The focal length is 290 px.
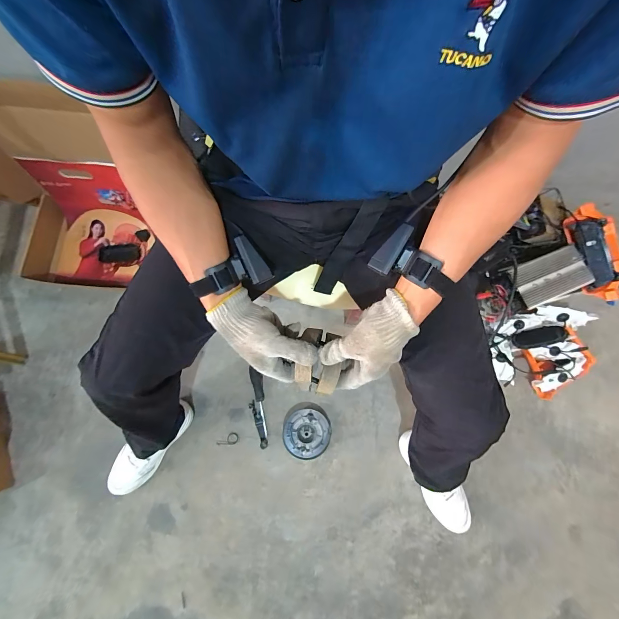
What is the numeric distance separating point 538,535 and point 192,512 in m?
0.924

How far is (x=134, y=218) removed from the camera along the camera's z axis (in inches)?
36.10

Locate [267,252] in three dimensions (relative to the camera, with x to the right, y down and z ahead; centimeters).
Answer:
(-6.4, -8.7, 43.9)

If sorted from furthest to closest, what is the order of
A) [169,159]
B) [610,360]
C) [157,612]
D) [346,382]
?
[610,360] → [157,612] → [346,382] → [169,159]

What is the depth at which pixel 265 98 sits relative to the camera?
21.6cm

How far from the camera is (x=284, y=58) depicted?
0.187m

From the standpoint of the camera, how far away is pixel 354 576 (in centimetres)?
73.7

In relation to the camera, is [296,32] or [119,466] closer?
[296,32]

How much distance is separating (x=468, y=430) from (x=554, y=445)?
70.9 cm

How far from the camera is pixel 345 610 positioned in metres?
0.717

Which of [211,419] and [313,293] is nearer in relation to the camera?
[313,293]

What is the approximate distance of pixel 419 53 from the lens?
17.8 centimetres

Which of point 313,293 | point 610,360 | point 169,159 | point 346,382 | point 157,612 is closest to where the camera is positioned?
point 169,159

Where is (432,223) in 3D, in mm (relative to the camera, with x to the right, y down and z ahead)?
(150, -106, 352)

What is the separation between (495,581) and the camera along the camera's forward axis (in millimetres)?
747

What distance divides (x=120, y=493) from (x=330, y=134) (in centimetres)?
95.5

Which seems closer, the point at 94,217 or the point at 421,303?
the point at 421,303

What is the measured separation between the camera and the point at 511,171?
281 millimetres

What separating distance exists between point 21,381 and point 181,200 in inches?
36.46

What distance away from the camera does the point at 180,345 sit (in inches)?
17.16

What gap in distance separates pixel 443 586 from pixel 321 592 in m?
0.315

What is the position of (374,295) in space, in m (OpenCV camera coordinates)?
(0.107, -0.023, 0.470)

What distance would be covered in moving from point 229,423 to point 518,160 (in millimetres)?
830
